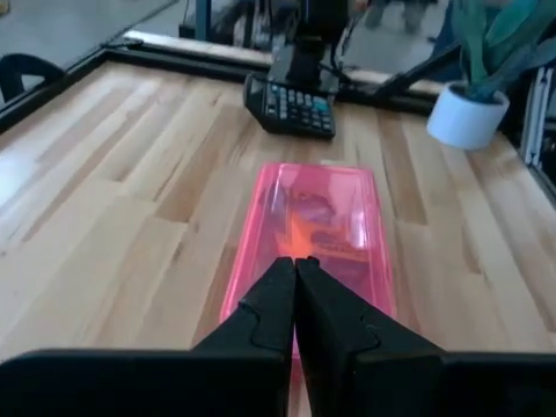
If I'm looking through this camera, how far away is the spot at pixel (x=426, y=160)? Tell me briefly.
The spot at pixel (x=426, y=160) lies at roughly 54.1cm from the camera.
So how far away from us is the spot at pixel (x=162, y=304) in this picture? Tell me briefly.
From the viewpoint of this photo, the spot at pixel (x=162, y=304) is 30.4cm away.
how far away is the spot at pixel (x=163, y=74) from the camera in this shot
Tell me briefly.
From where the picture was taken, the spot at pixel (x=163, y=74) is about 64.9cm away.
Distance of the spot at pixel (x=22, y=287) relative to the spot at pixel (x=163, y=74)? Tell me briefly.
The straight-line distance between the spot at pixel (x=163, y=74) and the spot at pixel (x=22, y=287) is 46.2cm.
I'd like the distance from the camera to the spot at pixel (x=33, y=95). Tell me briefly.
From the viewpoint of this photo, the spot at pixel (x=33, y=95) is 50.5cm away.
